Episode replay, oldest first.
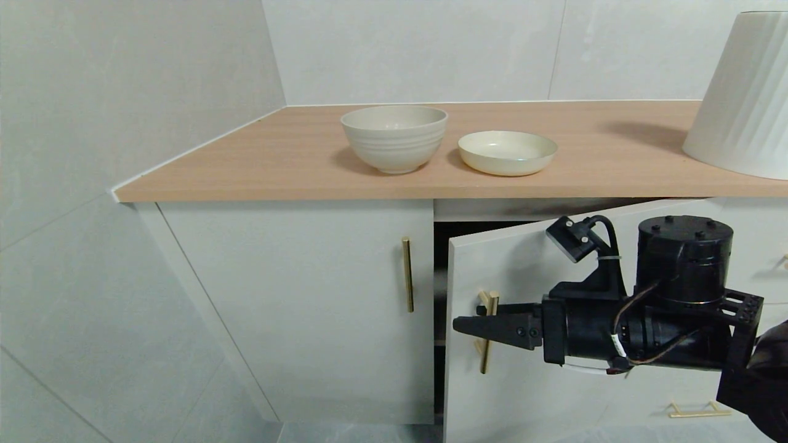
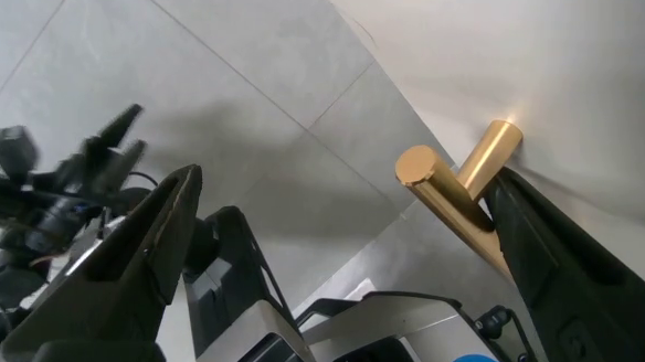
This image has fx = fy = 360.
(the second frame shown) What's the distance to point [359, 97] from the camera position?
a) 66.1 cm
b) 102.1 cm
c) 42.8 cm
a) 66.1 cm

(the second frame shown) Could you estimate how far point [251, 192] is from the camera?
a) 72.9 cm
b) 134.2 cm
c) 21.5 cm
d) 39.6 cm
a) 72.9 cm

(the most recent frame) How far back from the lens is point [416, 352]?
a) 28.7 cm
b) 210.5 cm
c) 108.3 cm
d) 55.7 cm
d) 55.7 cm

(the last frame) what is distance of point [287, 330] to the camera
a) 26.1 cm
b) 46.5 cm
b) 46.5 cm

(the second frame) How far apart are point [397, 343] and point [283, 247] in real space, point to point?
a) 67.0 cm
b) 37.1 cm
b) 37.1 cm

